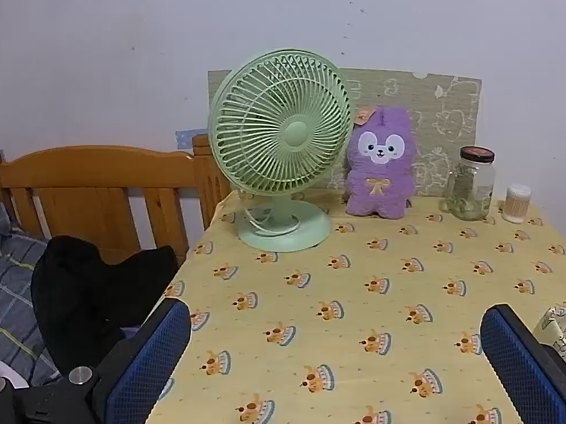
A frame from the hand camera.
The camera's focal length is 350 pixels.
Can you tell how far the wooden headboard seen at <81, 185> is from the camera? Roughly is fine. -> 79 centimeters.
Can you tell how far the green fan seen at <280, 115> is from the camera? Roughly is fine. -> 45 centimeters.
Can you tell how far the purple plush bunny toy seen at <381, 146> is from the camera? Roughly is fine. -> 67 centimeters.
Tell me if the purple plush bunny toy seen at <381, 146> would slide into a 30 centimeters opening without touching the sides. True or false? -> True.
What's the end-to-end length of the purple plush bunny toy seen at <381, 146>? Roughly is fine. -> 22 centimeters.
